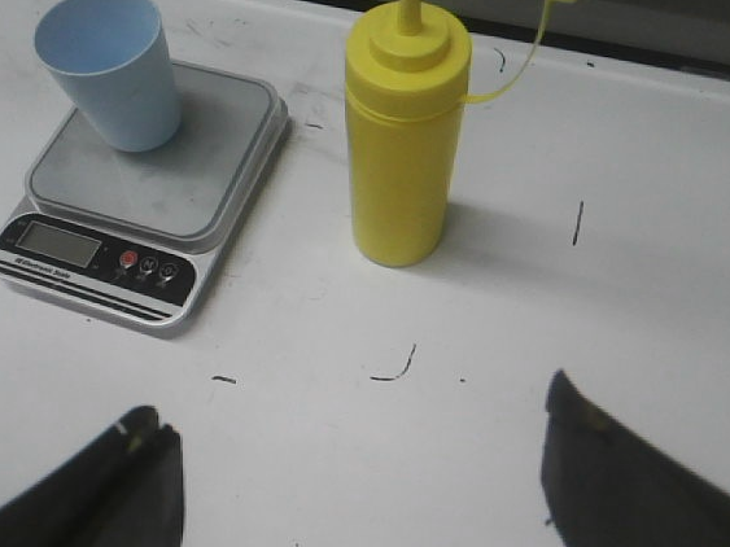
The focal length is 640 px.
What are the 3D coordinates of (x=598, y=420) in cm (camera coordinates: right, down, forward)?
(3.6, 2.3, 10.1)

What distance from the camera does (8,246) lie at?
0.420m

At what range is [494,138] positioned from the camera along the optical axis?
0.489 metres

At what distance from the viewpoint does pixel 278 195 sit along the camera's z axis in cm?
46.2

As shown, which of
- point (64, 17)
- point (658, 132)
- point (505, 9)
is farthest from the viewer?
point (505, 9)

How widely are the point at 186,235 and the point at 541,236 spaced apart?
24.0 cm

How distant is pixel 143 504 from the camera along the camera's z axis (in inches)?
3.84

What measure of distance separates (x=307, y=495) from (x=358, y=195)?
0.176m

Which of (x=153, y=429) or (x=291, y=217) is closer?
(x=153, y=429)

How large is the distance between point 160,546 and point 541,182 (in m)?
0.413

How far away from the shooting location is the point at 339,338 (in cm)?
40.9

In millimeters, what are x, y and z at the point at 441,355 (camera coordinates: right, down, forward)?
(48, 52, 404)

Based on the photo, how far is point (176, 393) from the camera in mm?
392

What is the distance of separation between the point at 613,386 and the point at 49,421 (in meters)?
0.342

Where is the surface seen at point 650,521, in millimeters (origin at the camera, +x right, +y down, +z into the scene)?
(35, 30, 79)

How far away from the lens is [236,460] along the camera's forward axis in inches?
14.68

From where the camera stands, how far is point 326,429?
0.382 meters

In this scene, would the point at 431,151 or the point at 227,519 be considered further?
the point at 227,519

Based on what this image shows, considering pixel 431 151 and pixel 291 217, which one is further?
pixel 291 217

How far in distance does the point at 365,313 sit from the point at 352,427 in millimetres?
75

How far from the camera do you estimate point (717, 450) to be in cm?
37.5

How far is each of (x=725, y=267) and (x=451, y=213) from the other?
7.16 inches

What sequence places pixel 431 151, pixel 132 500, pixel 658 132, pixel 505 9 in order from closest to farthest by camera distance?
pixel 132 500 → pixel 431 151 → pixel 658 132 → pixel 505 9
